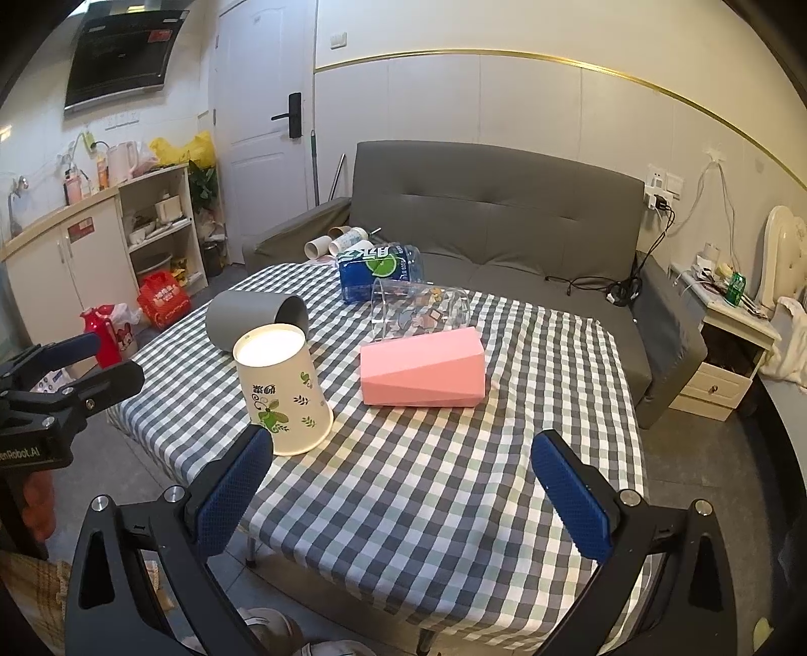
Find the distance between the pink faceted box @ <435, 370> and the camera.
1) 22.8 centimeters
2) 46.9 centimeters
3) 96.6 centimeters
1) 22.8 centimeters
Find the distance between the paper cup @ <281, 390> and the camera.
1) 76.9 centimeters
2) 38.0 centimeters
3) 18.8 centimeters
3) 18.8 centimeters
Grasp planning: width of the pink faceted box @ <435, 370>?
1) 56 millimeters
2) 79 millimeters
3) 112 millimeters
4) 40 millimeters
1) 56 millimeters
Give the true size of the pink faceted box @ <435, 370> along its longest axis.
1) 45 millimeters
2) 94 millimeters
2) 94 millimeters
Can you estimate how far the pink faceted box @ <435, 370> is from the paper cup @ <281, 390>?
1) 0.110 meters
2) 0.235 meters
1) 0.110 meters
